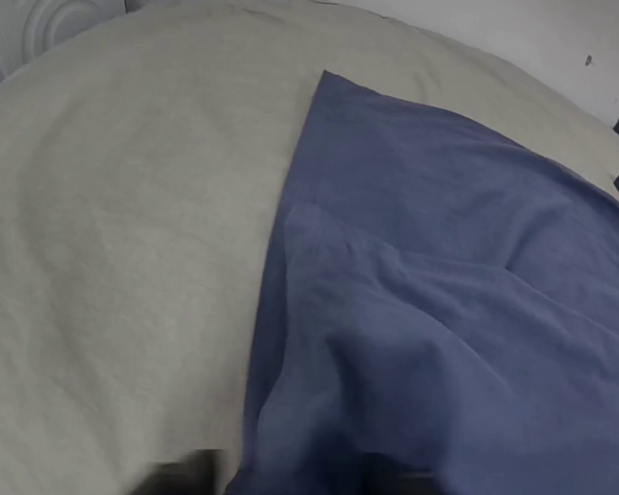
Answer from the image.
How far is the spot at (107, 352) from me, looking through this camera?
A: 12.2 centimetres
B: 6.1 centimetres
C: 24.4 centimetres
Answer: A: 12.2 centimetres
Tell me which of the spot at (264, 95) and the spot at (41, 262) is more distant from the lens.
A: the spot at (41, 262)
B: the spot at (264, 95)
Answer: B: the spot at (264, 95)
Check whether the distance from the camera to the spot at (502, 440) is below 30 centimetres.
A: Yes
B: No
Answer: A: Yes
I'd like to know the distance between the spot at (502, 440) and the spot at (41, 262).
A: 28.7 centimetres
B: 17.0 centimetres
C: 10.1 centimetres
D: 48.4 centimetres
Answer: A: 28.7 centimetres
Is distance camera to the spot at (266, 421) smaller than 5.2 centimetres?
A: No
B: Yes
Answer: A: No
